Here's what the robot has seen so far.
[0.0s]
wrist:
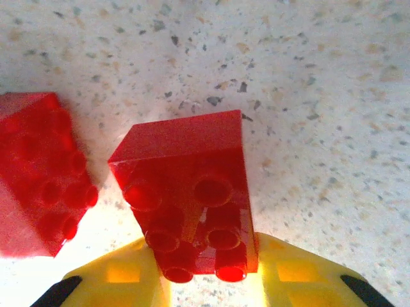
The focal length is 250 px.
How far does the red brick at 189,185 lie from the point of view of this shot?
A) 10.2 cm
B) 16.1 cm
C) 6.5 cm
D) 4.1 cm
C)
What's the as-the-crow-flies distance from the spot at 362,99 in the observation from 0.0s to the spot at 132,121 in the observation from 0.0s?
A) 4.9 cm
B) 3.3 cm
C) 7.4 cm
C)
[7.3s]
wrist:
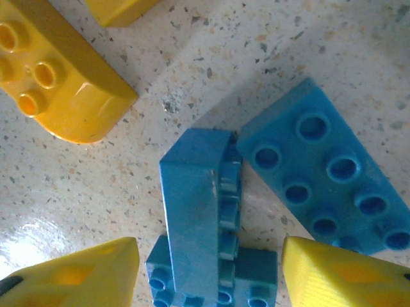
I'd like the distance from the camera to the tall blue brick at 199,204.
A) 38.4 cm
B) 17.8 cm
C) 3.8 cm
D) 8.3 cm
D)
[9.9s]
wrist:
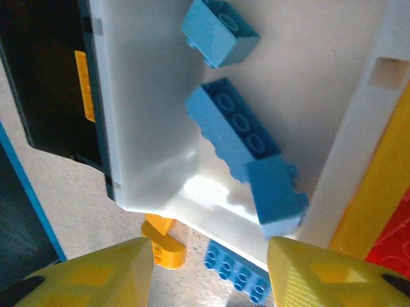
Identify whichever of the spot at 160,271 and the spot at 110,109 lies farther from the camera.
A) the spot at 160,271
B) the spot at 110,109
A)
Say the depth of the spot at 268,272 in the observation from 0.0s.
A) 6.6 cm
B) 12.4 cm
A)
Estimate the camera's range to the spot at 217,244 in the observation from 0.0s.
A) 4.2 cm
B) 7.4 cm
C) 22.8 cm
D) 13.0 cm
B)
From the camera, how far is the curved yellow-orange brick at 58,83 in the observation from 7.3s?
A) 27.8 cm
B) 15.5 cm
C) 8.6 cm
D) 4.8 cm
C)
